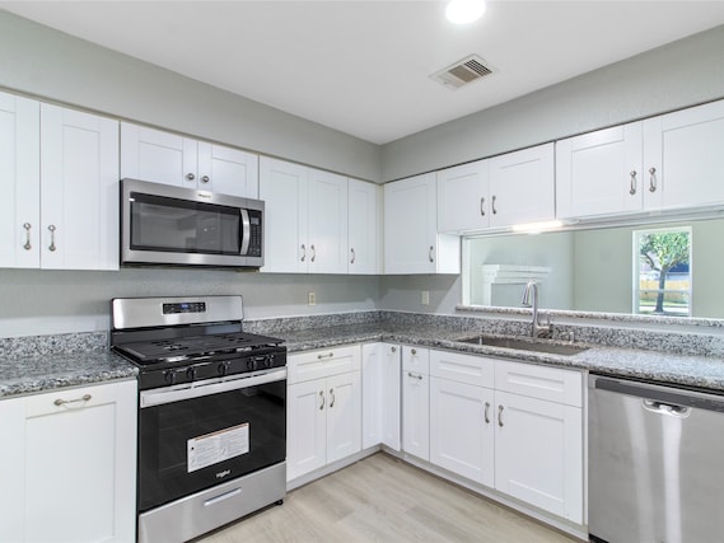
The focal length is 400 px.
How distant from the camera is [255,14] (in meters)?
1.82

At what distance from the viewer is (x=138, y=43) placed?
81.6 inches

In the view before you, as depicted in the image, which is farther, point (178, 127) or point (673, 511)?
point (178, 127)

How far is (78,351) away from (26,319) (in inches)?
11.0

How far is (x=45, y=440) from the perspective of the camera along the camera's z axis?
1.64 metres

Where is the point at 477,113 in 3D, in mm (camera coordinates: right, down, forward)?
(819, -1113, 2778)

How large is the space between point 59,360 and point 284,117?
199 cm

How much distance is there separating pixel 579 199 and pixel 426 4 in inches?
53.2

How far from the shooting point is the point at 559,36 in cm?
191

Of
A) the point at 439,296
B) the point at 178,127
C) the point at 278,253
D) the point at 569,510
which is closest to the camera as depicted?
the point at 569,510

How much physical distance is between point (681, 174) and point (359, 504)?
2479 millimetres

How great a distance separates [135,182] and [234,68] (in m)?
0.85

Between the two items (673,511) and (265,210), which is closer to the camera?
(673,511)

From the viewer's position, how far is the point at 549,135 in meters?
2.40

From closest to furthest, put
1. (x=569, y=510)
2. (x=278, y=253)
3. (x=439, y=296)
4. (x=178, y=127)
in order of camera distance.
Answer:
(x=569, y=510) → (x=178, y=127) → (x=278, y=253) → (x=439, y=296)

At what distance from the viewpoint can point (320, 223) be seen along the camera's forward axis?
304 centimetres

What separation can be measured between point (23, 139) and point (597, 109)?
292 centimetres

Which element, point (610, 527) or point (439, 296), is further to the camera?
point (439, 296)

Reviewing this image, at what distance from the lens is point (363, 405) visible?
2.82 m

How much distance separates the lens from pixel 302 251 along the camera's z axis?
292 centimetres

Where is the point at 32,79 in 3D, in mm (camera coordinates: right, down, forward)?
(-1545, -902, 1923)

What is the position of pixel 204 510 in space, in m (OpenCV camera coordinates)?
(-0.78, 1.19, 2.01)

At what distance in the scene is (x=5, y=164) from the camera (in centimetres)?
185
